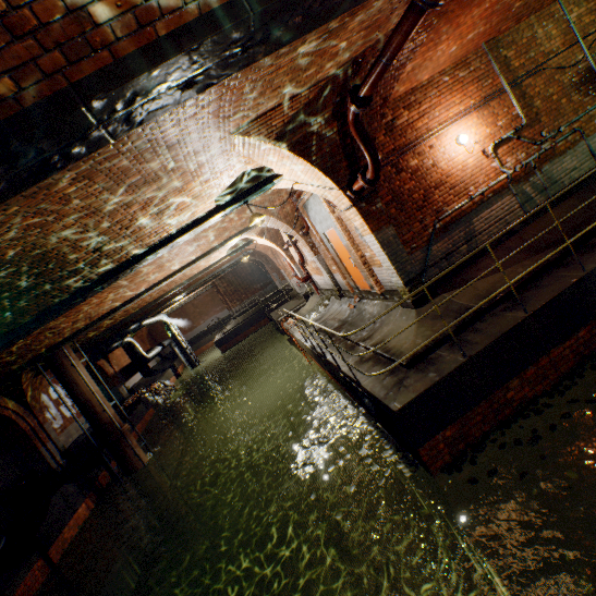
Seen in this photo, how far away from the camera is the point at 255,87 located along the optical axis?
410 centimetres

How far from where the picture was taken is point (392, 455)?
251 inches

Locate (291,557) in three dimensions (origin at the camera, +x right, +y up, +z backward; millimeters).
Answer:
(-232, -8273, -11358)

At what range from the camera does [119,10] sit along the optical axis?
189 centimetres

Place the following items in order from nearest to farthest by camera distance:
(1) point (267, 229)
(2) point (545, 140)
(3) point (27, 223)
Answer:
(3) point (27, 223), (2) point (545, 140), (1) point (267, 229)

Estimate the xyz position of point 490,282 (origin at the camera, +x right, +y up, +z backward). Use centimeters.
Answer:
(387, 32, -717)

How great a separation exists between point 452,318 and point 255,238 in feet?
38.1

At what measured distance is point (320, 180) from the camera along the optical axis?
707cm

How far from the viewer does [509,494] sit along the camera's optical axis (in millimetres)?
5771

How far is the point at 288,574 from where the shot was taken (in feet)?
35.5

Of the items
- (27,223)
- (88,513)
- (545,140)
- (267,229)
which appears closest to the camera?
(27,223)

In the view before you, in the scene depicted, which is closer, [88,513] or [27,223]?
[27,223]

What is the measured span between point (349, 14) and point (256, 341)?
2752 cm

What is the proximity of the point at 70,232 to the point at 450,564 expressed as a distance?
9.63 m

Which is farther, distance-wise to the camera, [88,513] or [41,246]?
[88,513]

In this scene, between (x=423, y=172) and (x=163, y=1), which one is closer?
(x=163, y=1)

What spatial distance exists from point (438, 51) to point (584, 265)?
4880mm

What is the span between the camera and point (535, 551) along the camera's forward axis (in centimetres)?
588

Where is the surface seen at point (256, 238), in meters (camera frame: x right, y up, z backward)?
(-2.02, 2.91, -16.68)

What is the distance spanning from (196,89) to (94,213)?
9.77ft

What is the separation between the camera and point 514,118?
811 cm

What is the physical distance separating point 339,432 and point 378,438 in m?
6.22

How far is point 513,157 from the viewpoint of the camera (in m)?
8.13
